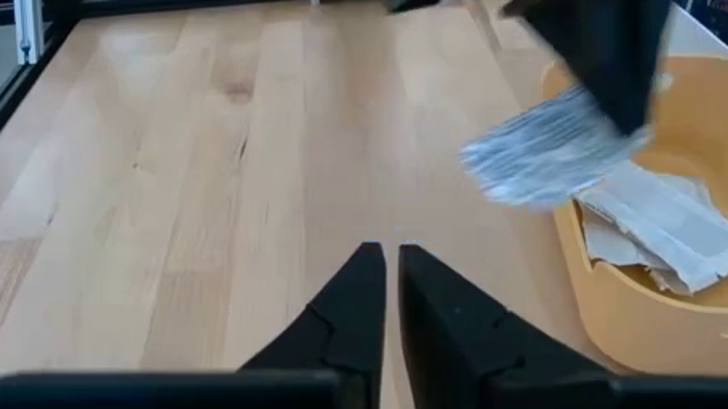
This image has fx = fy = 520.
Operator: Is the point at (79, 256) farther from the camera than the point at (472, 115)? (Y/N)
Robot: N
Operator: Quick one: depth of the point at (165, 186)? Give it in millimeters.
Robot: Roughly 397 mm
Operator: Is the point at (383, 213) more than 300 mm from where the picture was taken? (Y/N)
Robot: Y
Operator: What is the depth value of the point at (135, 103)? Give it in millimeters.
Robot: Roughly 481 mm
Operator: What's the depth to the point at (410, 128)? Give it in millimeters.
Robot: Roughly 435 mm
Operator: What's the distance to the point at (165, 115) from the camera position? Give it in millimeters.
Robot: Roughly 464 mm
